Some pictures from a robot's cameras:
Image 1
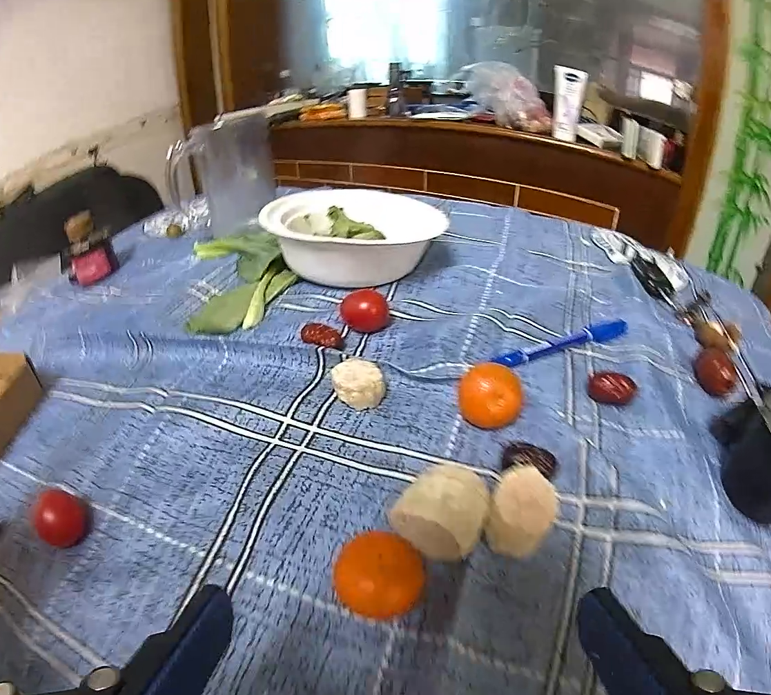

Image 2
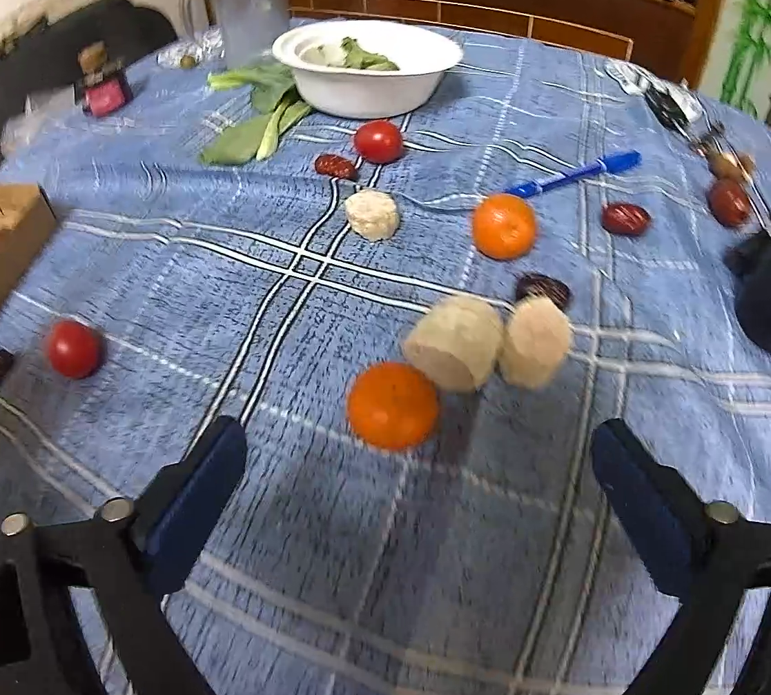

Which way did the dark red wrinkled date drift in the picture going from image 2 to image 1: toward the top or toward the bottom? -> toward the bottom
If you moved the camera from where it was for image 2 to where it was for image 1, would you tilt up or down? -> up
